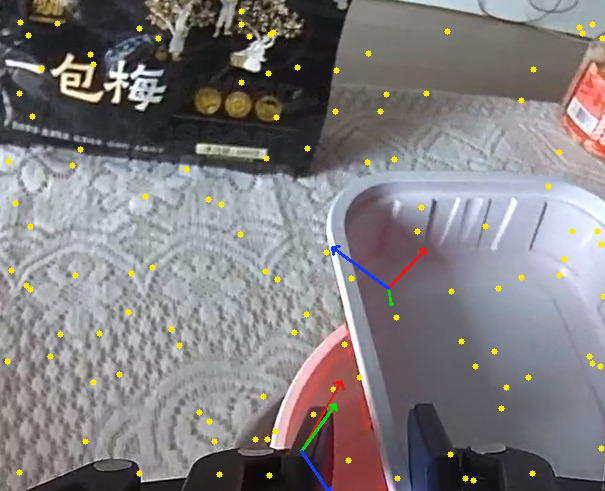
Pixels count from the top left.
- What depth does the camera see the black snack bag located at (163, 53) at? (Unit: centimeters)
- 39.5 cm
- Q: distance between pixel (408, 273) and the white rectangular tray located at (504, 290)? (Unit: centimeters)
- 3.6 cm
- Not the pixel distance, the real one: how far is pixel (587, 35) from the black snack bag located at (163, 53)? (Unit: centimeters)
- 184.9 cm
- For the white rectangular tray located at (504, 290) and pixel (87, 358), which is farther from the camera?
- Pixel (87, 358)
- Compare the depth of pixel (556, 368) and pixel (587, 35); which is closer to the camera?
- Pixel (556, 368)
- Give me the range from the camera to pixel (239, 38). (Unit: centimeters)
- 40.6 cm
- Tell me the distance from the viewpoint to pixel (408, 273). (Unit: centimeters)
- 22.9 cm
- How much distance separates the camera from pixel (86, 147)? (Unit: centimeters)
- 43.4 cm
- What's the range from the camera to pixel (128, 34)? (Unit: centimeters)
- 38.7 cm
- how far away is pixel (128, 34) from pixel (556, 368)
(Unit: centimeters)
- 31.7 cm
